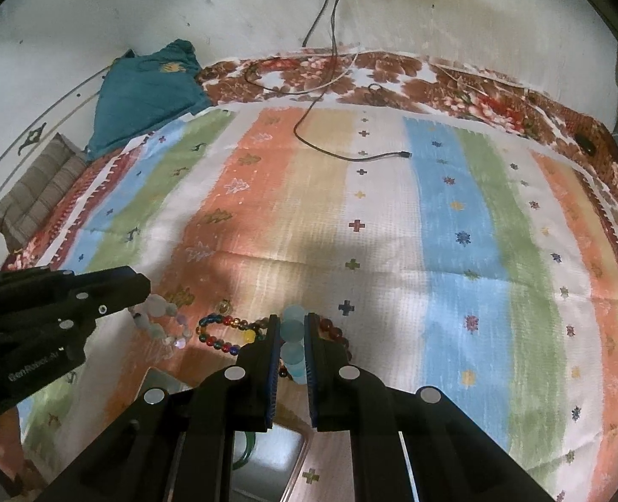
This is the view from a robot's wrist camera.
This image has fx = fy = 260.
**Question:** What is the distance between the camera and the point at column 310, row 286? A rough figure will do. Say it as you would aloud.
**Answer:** two hundred seventy-eight millimetres

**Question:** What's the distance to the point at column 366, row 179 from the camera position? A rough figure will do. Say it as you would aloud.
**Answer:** three hundred seventy-three millimetres

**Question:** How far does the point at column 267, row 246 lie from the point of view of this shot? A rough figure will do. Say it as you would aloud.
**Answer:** three hundred fourteen millimetres

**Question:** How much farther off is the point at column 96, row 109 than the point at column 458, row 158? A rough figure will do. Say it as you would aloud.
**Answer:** two hundred one millimetres

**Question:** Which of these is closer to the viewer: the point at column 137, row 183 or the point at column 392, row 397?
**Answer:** the point at column 392, row 397

